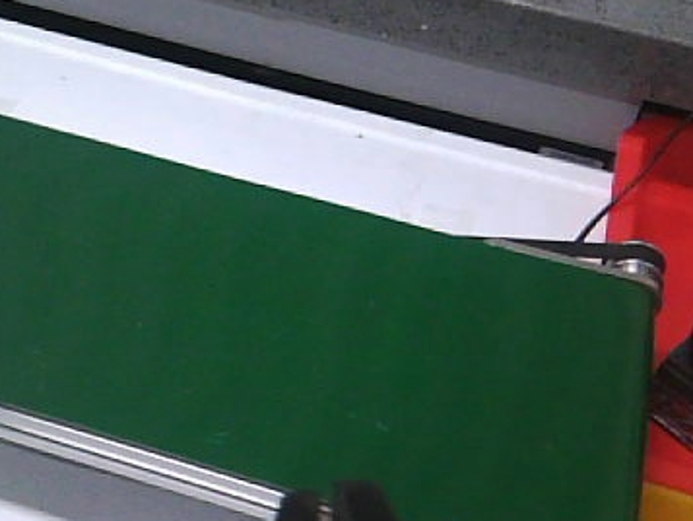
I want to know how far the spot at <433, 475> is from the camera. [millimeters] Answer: Roughly 338 mm.
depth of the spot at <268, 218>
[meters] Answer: Roughly 0.421 m.
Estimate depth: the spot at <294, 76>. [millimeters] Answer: Roughly 606 mm.
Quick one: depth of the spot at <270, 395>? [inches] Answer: Roughly 14.0 in.
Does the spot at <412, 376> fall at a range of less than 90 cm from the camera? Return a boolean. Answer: True
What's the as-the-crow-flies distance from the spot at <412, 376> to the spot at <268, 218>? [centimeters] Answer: Roughly 10.1 cm.
